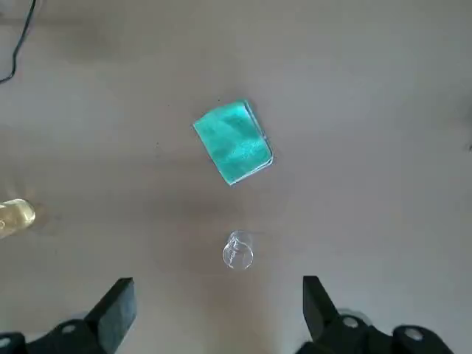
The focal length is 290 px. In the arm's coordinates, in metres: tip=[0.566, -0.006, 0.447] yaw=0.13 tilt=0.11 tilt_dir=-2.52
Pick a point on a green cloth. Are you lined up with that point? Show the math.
Green cloth: at (230, 133)
Where the gripper would land: (254, 169)
Offset right in the image ≈ -0.046 m
Offset up in the image ≈ 0.074 m
Image right, in the arm's axes = (cos(yaw), sin(yaw)) = (cos(0.13), sin(0.13)) = (0.992, 0.130)
Image up, in the arm's axes = (-sin(yaw), cos(yaw)) = (-0.130, 0.992)
Move = offset right × image right + offset up × image up = -0.046 × (0.992, 0.130) + 0.074 × (-0.130, 0.992) = (-0.055, 0.067) m
Goal = tip + move = (0.566, -0.006) + (-0.055, 0.067) = (0.511, 0.061) m
Length of the move = √((-0.055)² + 0.067²) = 0.087 m
Lined up (within 0.02 m)? 0.087 ≥ 0.02, so no
